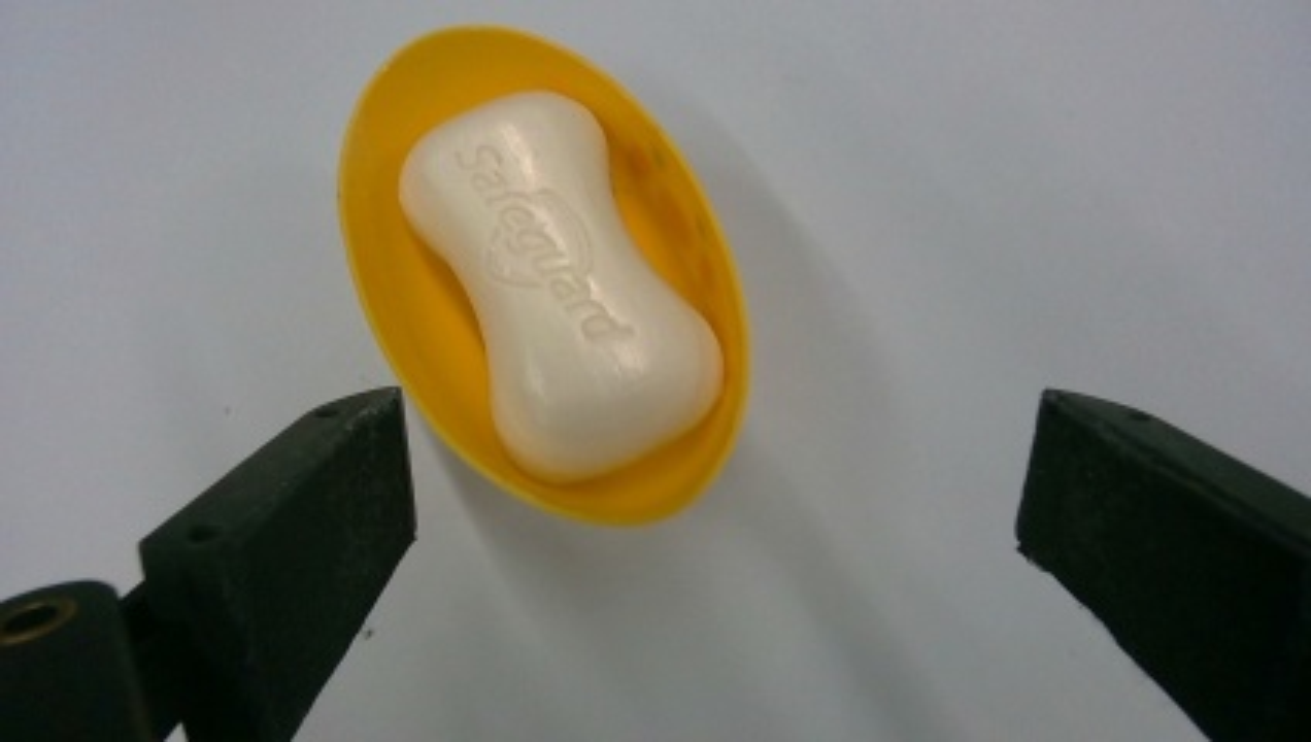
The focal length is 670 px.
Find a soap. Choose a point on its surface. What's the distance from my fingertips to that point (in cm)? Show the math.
Where the fingertips would meet: pixel (707, 422), depth ≈ 11.2 cm
Soap: pixel (604, 347), depth ≈ 13.4 cm
Ahead = object depth - fingertip depth = 13.4 - 11.2 = 2.2 cm
Right of the fingertips ≈ -1.9 cm
Down from the fingertips ≈ -1.3 cm
Total distance = √(ahead² + right² + down²) = √(2.2² + (-1.9)² + (-1.3)²) = 3.2 cm
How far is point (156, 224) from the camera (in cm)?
20.7
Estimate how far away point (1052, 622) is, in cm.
16.7
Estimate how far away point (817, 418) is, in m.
0.185
